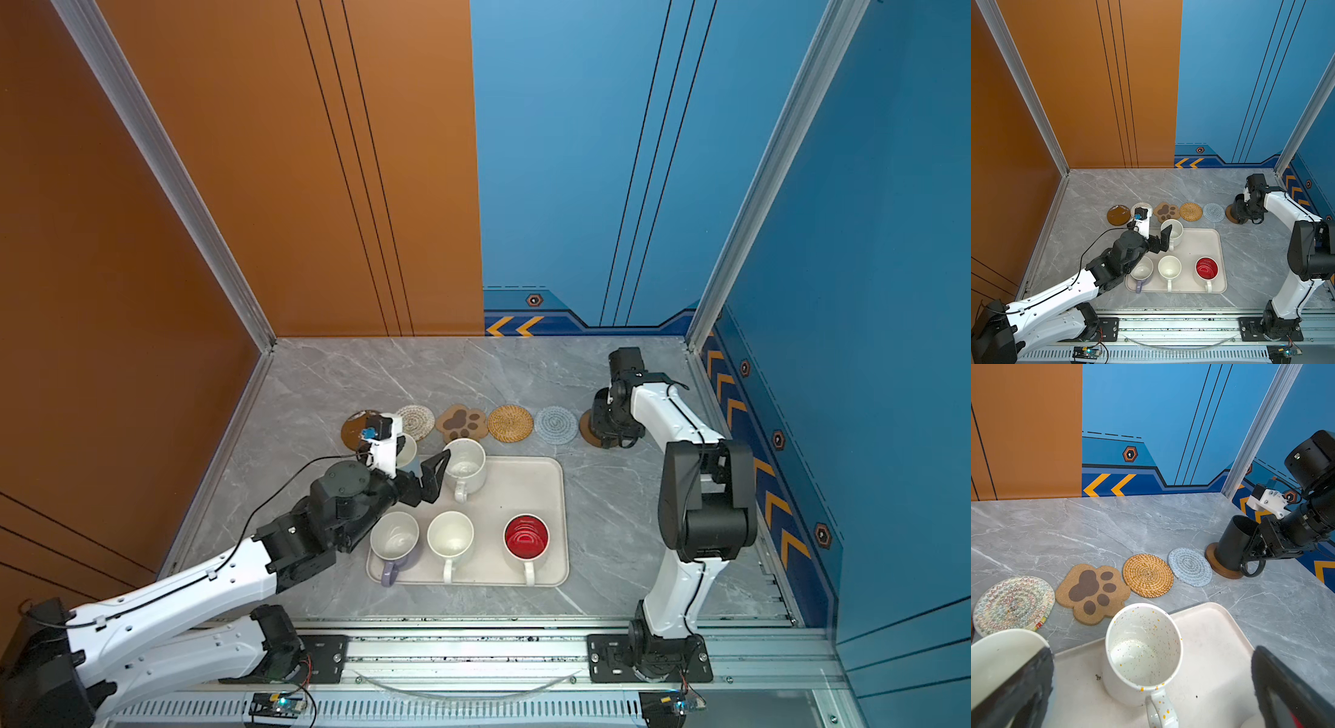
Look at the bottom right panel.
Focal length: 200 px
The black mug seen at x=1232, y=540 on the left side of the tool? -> Nope.
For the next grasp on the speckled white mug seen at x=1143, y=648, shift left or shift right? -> Left.
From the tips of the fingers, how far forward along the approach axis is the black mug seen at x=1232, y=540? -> 34.4 centimeters.
